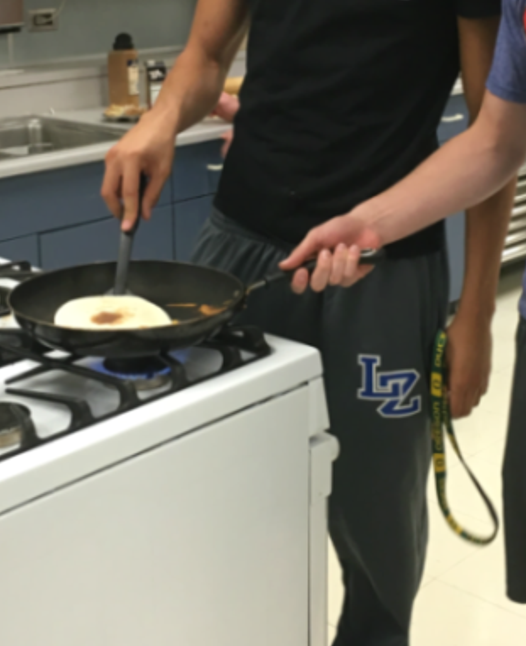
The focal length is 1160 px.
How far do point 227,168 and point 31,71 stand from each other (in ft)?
6.16

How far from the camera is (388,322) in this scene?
1701 millimetres

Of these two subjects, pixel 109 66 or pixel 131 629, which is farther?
pixel 109 66

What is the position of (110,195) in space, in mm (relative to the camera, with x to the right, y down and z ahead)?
(-226, -190, 1708)

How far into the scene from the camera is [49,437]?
1.16m

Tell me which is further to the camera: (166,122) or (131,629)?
(166,122)

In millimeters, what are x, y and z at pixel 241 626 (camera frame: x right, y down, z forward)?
(-26, 360, 1390)

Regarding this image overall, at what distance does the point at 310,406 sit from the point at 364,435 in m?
0.33

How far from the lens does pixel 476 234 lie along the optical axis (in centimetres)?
173

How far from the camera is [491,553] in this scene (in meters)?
2.70

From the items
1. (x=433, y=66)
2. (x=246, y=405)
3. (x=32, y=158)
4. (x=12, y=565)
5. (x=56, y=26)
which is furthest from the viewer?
(x=56, y=26)

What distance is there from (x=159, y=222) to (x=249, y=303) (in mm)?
1484

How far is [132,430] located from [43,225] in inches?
72.3

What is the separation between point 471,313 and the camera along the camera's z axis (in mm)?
1710

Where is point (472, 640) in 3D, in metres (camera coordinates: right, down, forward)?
(0.43, 0.64, 2.38)

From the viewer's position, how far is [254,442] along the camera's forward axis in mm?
1339

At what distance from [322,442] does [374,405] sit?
284 millimetres

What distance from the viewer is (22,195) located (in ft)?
9.42

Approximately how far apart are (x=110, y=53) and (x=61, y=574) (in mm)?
2754

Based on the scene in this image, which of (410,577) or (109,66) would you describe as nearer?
(410,577)

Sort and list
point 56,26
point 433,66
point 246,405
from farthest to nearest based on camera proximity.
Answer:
point 56,26 > point 433,66 > point 246,405

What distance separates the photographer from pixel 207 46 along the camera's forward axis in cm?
191

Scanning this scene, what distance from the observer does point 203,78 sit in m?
1.91
